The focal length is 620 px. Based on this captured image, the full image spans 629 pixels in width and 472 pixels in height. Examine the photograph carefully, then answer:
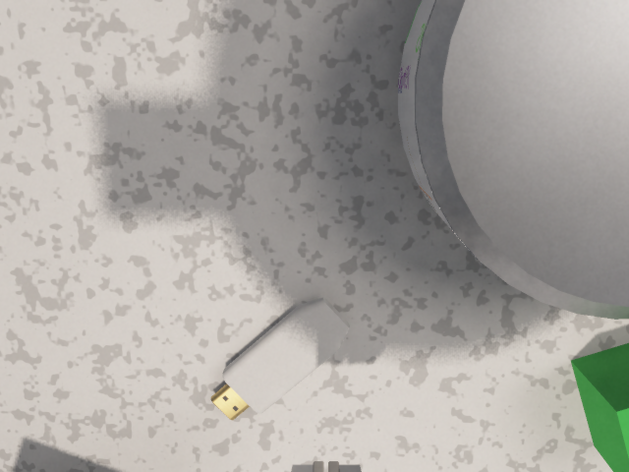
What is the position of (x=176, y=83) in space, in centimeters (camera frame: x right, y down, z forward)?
(-3.1, -3.5, 14.1)

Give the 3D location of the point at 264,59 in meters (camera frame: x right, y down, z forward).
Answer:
(-0.011, -0.040, 0.140)

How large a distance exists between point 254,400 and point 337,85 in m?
0.078

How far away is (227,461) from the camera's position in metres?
0.164

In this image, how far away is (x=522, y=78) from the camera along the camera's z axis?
0.348 feet

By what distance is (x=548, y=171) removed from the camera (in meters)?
0.110

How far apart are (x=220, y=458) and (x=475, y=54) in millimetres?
118

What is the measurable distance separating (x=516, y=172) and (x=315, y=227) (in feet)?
0.174

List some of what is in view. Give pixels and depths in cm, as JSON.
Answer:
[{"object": "can", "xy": [578, 146], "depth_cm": 10.9}, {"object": "plug", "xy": [281, 358], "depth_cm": 15.1}]

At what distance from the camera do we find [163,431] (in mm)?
162

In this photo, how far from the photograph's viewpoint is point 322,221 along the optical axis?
0.487 feet

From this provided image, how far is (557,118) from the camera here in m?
0.108

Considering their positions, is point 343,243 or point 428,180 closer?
point 428,180

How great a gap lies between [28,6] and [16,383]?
9.2cm

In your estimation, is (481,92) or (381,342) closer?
(481,92)

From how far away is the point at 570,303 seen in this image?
4.63 inches

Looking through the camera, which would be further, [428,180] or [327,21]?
[327,21]

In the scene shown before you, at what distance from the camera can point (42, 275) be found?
0.500ft
